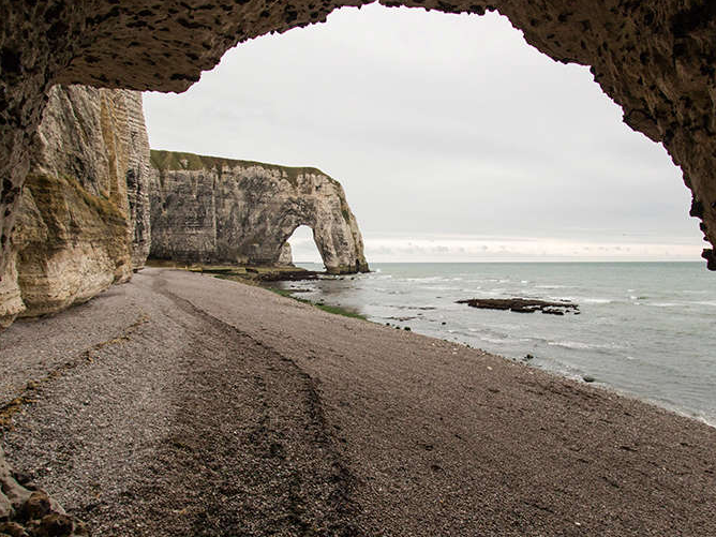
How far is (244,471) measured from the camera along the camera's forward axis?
5321mm

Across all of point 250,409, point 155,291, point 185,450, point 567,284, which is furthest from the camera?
point 567,284

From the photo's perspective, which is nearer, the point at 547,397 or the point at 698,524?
the point at 698,524

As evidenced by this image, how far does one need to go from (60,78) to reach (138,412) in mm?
4520

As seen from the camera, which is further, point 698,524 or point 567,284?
point 567,284

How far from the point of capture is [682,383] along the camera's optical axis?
46.1 feet

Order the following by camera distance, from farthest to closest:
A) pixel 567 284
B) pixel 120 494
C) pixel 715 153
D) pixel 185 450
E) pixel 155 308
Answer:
pixel 567 284 > pixel 155 308 > pixel 185 450 > pixel 120 494 > pixel 715 153

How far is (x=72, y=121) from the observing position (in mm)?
15516

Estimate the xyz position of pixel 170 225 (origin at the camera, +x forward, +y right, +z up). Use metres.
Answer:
(61.93, -24.83, 5.42)

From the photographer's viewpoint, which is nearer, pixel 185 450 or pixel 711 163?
pixel 711 163

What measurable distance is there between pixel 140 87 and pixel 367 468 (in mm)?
5375

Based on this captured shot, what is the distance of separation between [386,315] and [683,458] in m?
22.3

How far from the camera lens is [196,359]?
34.0 ft

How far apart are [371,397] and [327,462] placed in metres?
3.06

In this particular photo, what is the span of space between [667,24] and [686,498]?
6.61m

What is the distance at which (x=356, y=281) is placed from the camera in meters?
61.6

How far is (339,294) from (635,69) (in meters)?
39.6

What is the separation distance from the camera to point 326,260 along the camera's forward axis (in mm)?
73578

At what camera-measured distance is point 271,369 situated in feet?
31.5

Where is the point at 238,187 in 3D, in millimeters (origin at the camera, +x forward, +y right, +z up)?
(65004, -16665, 11299)

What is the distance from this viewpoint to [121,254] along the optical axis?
22.8 metres

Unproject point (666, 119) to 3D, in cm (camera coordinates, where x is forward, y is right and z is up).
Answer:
(336, 251, 120)

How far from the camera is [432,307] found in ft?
116
